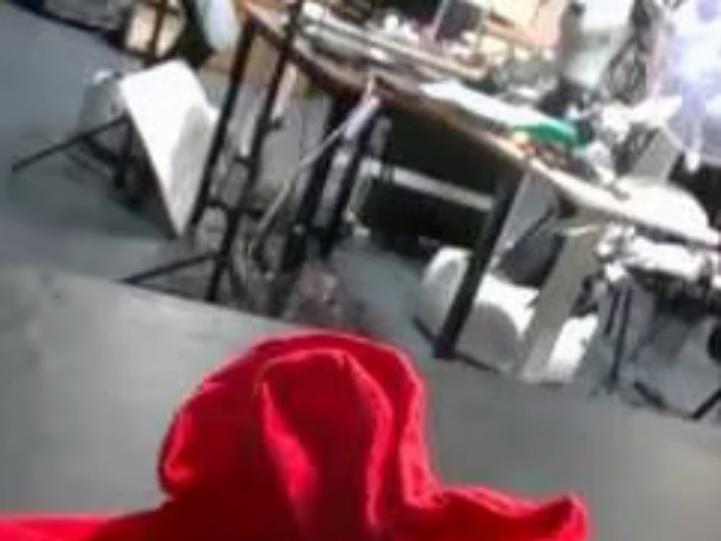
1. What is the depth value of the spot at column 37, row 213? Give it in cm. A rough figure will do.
Approximately 301 cm
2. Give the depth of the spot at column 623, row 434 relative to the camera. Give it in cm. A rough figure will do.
Approximately 67 cm
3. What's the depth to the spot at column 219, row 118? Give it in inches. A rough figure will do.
Approximately 131 in
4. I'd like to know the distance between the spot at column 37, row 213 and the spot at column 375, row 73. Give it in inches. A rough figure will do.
Approximately 49 in
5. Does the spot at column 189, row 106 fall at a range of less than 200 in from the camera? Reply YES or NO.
YES
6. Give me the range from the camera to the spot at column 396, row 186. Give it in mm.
Approximately 4128 mm
